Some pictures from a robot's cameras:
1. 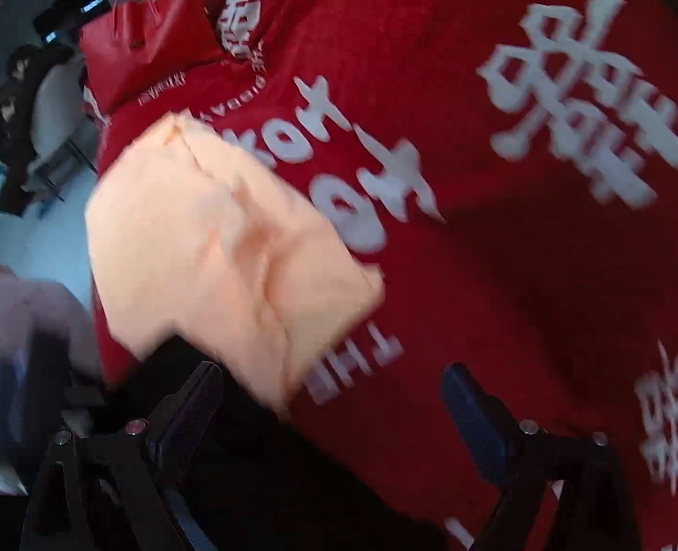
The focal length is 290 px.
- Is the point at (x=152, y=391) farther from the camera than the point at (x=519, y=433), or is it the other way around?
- The point at (x=152, y=391).
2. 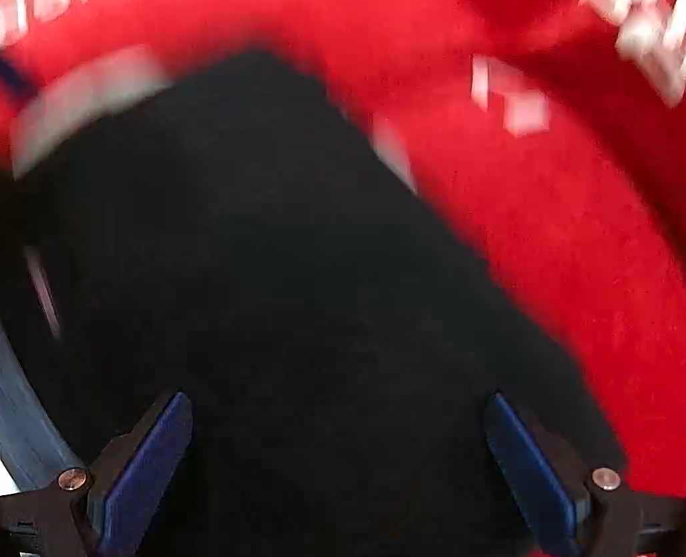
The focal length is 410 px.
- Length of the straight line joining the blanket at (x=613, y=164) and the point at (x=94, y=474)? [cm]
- 39.7 cm.
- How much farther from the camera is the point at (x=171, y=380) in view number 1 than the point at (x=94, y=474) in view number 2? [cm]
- 10.4 cm.
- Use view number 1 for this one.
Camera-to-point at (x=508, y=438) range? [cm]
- 6.7 cm.
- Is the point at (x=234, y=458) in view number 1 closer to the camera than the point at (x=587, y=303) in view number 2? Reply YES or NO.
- YES.
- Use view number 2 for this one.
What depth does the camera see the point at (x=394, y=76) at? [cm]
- 25.6 cm.
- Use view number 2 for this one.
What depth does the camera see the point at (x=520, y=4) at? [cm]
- 31.7 cm.
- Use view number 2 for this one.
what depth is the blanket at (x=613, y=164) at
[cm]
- 29.2 cm.
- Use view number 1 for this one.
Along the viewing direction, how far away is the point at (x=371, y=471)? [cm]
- 21.3 cm.
